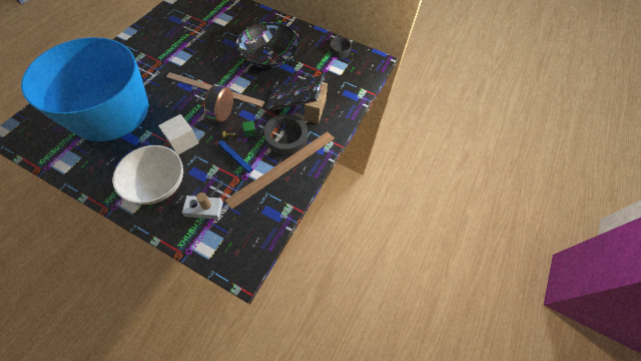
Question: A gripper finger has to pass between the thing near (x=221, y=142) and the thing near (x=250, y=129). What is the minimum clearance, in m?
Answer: 0.047

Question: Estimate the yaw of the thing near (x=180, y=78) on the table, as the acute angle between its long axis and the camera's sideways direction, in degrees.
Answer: 19

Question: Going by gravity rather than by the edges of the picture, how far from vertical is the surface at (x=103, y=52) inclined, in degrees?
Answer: 9

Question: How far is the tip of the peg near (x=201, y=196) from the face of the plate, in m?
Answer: 0.041

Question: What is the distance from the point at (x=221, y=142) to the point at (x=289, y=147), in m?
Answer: 0.162

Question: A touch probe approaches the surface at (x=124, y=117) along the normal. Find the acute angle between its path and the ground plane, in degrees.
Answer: 10

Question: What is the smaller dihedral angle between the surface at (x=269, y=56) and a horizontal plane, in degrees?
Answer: 0

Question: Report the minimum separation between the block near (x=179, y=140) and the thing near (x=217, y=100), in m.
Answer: 0.047

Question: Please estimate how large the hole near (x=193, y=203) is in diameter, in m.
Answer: 0.020

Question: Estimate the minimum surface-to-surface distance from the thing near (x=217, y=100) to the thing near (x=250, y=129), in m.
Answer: 0.050

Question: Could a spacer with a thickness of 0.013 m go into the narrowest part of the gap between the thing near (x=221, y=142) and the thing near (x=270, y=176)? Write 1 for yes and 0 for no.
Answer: 1

